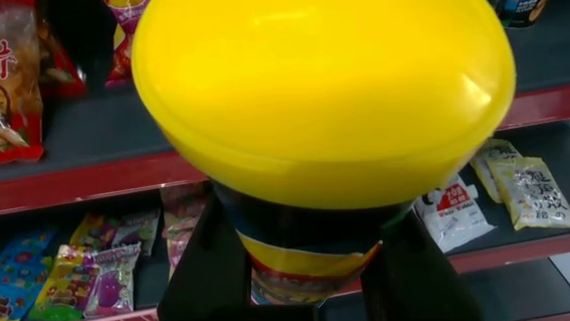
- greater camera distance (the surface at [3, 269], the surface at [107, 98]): surface at [3, 269]
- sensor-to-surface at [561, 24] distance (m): 0.48
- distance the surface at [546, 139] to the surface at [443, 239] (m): 0.44
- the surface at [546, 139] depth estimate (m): 0.86
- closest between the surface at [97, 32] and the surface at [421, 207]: surface at [97, 32]
